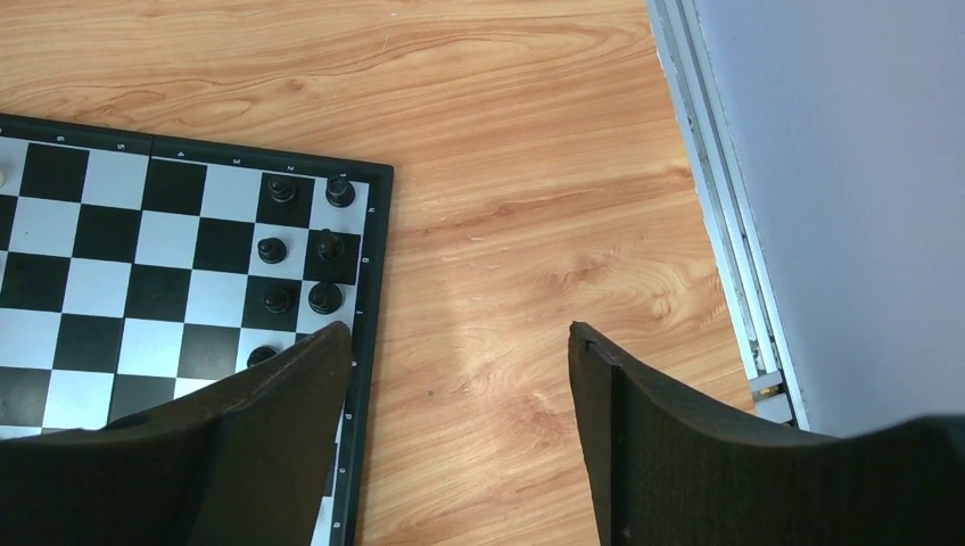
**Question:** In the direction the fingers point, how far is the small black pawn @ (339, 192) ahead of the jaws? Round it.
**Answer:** 14 cm

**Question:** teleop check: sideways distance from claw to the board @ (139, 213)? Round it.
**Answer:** Left by 19 cm

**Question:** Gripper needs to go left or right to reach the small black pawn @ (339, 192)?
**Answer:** Left

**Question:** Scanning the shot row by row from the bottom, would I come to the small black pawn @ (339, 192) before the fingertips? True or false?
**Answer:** False

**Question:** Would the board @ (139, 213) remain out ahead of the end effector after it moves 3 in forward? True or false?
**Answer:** True

